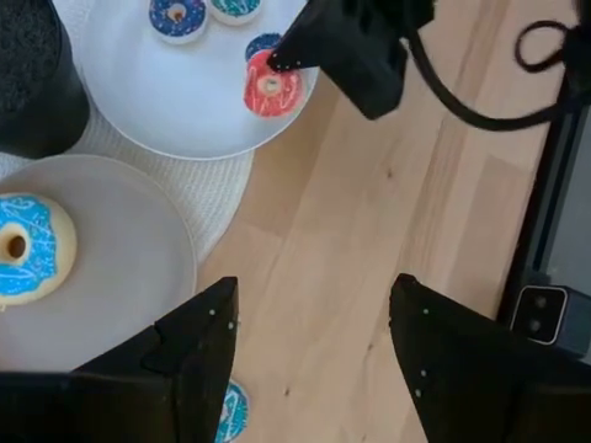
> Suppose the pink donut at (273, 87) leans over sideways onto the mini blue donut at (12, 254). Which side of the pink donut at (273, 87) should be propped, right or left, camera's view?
left
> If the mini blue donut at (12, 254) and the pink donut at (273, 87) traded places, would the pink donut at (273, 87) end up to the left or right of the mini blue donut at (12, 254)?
left
